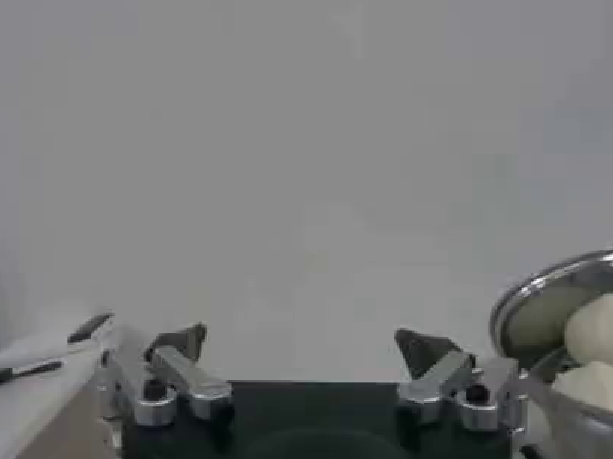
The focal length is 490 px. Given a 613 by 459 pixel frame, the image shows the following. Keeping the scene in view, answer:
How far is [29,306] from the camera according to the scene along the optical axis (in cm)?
74.8

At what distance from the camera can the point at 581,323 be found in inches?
17.07

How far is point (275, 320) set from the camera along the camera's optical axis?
722 mm

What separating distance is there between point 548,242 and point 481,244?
0.283 ft

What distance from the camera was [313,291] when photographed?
0.71 metres

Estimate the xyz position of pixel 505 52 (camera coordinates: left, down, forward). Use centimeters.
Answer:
(-25.1, -22.5, 62.9)

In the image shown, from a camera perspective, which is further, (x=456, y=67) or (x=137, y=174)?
(x=137, y=174)

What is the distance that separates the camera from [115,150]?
2.301 feet

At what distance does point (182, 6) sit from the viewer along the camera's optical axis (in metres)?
0.66

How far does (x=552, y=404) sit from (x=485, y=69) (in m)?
0.47

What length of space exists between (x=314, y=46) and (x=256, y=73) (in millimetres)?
86

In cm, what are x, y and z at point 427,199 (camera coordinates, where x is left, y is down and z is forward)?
(-16.4, -4.1, 67.6)

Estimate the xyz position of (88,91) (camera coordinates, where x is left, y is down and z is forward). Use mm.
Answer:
(316, -200, 690)

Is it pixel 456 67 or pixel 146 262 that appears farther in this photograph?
pixel 146 262

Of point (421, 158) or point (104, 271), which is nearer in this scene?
point (421, 158)

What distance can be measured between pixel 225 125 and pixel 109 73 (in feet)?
0.61

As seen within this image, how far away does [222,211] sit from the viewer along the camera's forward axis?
70.3 cm

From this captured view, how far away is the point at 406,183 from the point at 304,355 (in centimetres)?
29.0

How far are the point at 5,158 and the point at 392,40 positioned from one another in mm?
588

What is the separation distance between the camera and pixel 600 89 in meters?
0.63

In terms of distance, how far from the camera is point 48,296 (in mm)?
744
